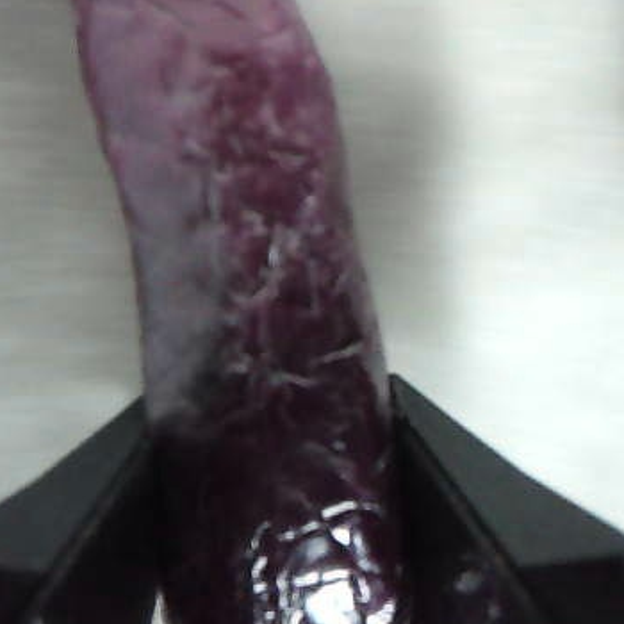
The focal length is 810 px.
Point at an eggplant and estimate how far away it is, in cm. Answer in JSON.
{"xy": [241, 259], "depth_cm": 10.2}
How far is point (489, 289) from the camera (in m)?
0.164
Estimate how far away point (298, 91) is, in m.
0.107
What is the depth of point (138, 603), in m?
0.105
